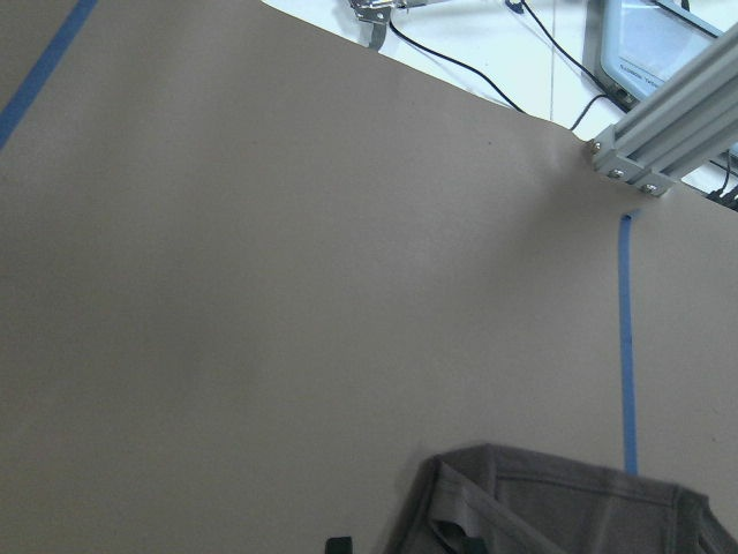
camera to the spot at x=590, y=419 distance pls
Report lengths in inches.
About 13.2 in.
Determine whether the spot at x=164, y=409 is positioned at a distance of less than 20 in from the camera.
Yes.
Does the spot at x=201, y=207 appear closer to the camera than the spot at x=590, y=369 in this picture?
Yes.
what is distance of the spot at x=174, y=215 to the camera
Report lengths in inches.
About 11.5 in.
